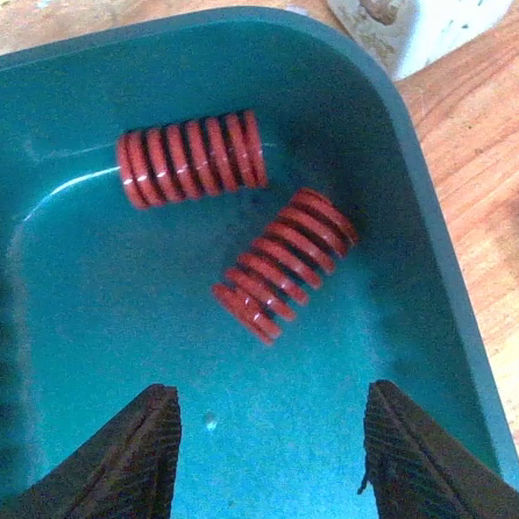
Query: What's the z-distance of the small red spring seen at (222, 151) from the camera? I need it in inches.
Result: Around 6.4 in.
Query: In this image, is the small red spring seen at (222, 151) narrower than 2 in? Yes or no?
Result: Yes.
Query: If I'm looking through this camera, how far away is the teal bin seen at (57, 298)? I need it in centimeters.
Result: Depth: 18.1 cm.
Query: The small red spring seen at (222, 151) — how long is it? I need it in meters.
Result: Around 0.051 m long.
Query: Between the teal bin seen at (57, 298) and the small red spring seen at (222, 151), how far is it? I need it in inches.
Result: Approximately 3.5 in.
